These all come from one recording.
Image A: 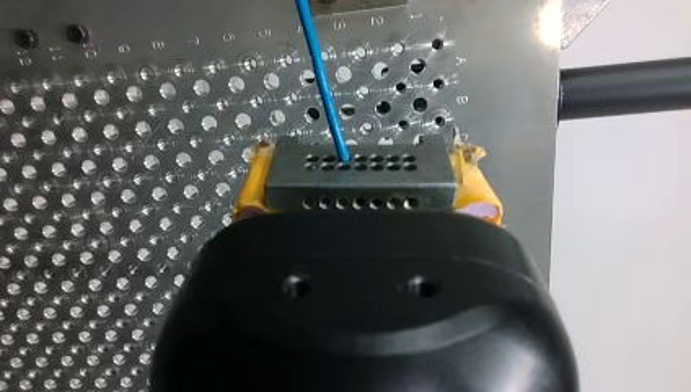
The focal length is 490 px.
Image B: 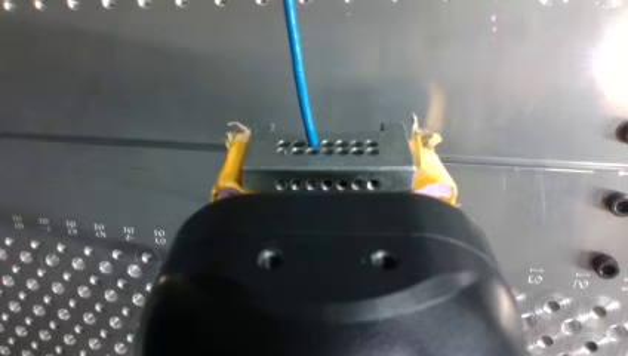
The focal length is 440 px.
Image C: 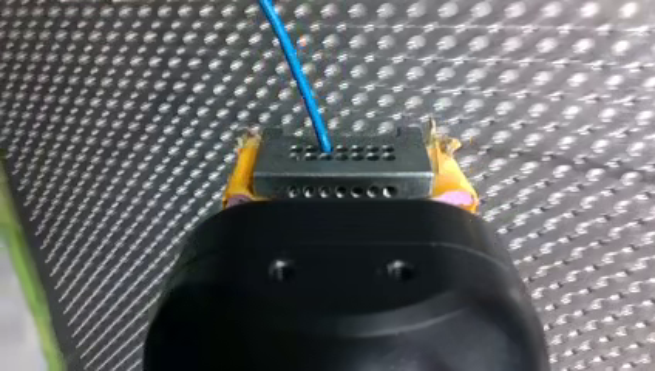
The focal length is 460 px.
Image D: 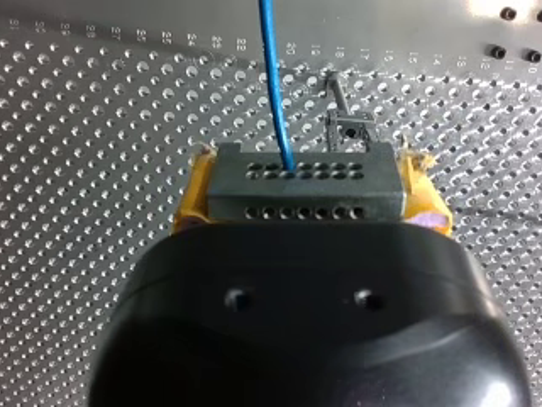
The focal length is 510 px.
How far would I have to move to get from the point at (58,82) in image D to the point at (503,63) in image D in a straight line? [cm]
36.9 cm
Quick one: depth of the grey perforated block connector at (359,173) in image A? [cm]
12.3 cm
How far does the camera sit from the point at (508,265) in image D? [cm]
50.5 cm
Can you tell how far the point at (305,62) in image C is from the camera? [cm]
34.5 cm
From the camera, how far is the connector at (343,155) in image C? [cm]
12.9 cm
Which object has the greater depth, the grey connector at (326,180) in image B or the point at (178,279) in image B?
The grey connector at (326,180) in image B
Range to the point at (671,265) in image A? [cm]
31.8 cm
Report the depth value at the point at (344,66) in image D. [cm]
41.8 cm
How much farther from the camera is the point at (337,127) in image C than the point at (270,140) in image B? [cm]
22.9 cm
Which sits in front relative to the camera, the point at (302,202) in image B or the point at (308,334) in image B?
The point at (308,334) in image B
